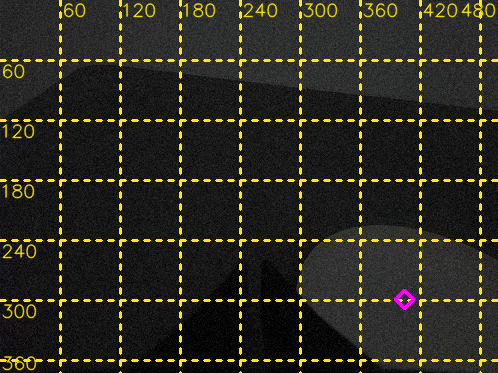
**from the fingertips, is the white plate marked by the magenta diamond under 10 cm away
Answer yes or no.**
no

